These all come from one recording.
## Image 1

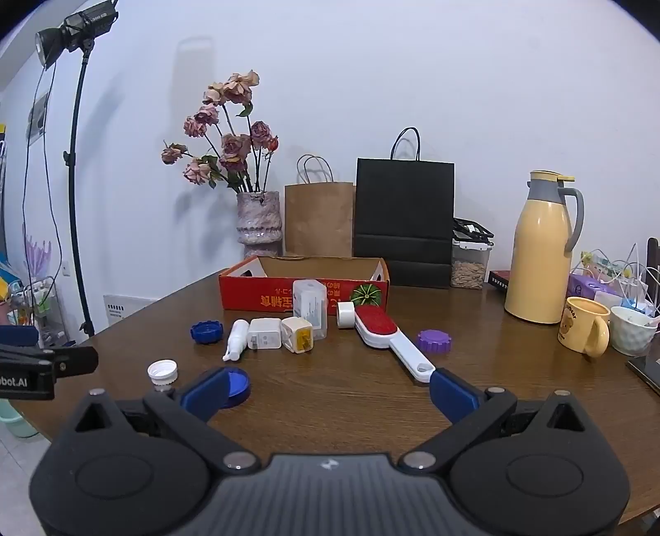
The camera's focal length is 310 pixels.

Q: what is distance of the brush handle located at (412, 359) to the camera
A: 37.5 cm
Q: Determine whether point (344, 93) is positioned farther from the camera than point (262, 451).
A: yes
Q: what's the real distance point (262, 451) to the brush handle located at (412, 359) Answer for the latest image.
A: 21.6 cm
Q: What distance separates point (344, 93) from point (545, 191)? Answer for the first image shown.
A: 62.0 cm
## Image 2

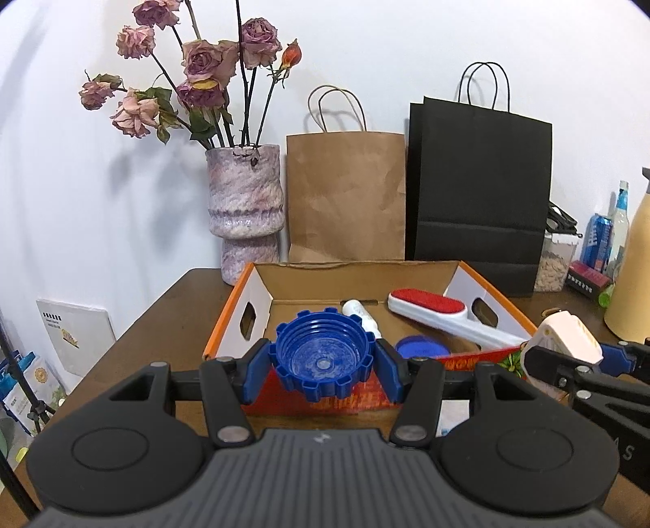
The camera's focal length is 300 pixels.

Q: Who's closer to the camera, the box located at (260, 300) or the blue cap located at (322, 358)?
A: the blue cap
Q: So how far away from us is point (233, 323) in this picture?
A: 30.5 cm
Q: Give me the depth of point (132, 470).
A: 4.0 cm
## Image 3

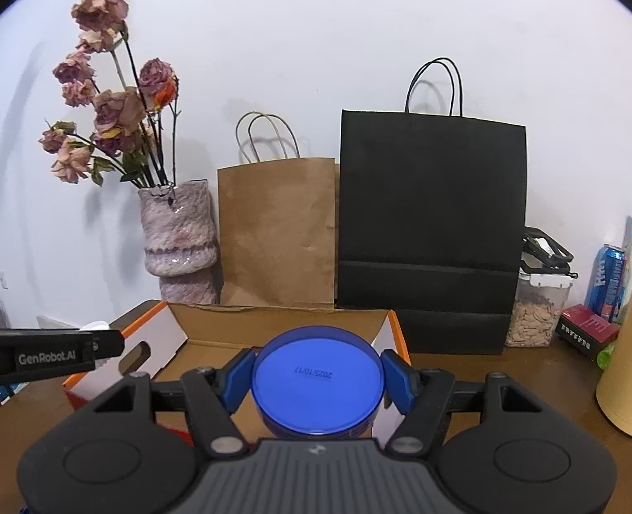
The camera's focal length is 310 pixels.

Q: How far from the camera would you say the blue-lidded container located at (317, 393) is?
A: 11.6 cm
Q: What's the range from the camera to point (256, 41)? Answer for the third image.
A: 44.7 cm
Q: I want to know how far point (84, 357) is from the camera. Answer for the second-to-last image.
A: 78.4 cm
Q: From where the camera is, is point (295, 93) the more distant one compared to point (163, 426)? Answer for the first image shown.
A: yes
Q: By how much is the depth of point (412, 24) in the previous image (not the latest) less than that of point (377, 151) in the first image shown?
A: 38.7 cm
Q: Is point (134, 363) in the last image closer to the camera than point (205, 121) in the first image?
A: yes
